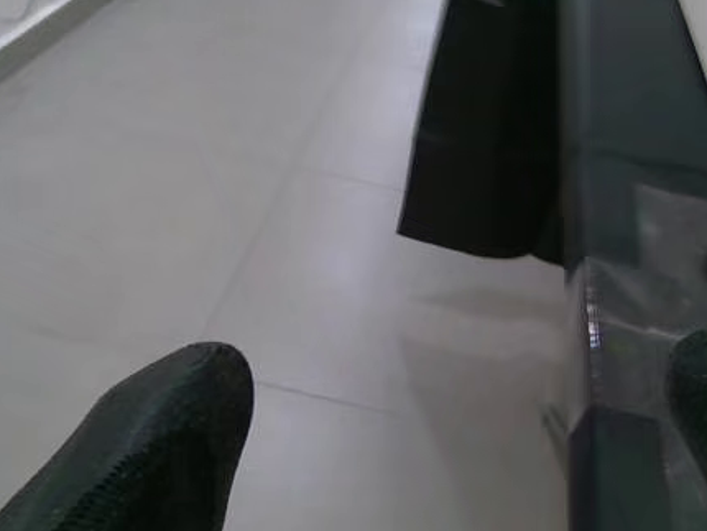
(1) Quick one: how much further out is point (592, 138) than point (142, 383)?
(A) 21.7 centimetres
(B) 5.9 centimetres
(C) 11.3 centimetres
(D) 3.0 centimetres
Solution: (A) 21.7 centimetres
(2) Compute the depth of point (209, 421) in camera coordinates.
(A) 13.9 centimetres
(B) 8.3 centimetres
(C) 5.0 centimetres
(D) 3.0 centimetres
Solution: (B) 8.3 centimetres
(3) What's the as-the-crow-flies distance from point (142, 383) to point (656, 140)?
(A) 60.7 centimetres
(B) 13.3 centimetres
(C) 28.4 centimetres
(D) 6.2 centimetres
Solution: (C) 28.4 centimetres
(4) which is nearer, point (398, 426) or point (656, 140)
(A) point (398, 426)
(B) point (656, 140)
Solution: (B) point (656, 140)
